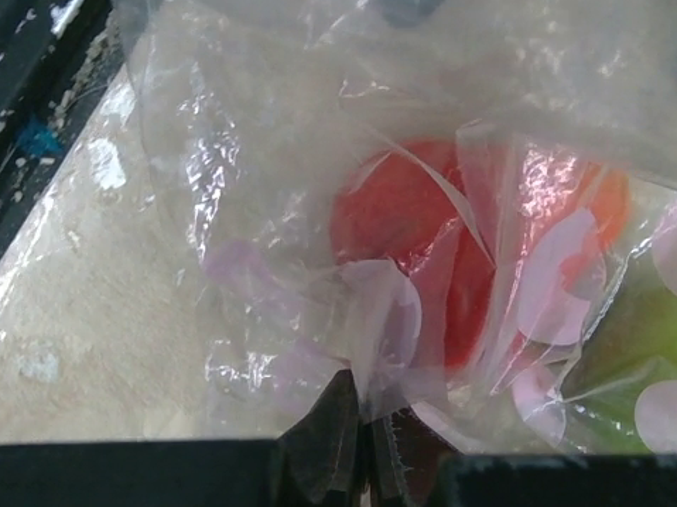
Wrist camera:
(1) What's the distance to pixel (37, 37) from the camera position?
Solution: 160 mm
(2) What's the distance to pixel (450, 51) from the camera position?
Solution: 171 mm
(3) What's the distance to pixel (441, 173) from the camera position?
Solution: 146 mm
